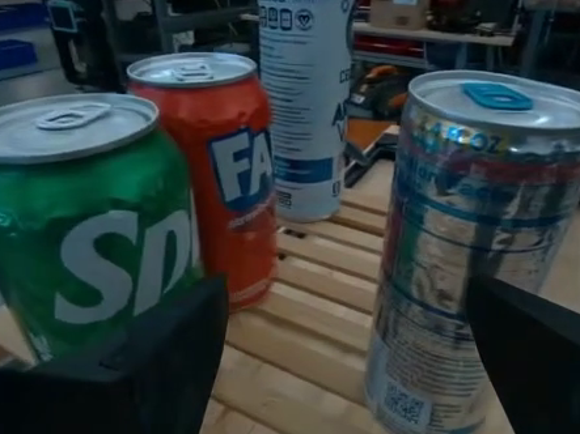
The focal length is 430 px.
Q: Give me the range from the camera to the point at (270,364). I need it in centimetres.
A: 20.3
Q: Which one is more in the foreground, the point at (453,164) or the point at (371,420)?
A: point at (453,164)
Q: What's the distance to the silver-blue can @ (483,251) from the camera position (centimetres)?
A: 10.9
Q: Distance, the silver-blue can @ (483,251) to the point at (509,279) (centimetres)?
A: 1.3
